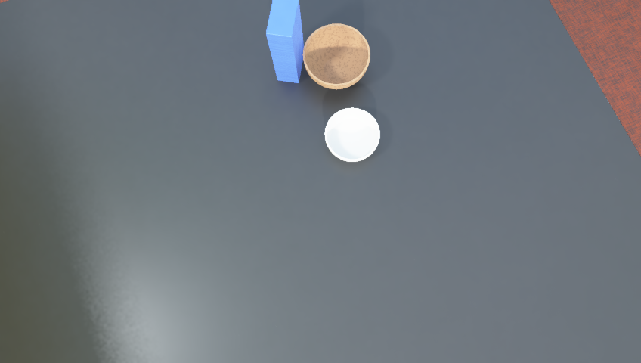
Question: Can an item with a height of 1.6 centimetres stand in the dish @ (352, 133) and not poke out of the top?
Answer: yes

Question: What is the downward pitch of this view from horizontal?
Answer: 78°

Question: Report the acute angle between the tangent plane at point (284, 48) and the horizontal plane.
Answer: 90°

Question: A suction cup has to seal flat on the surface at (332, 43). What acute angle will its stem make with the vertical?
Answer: 52°

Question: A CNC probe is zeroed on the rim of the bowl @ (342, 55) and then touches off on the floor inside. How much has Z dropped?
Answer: 5.5 centimetres

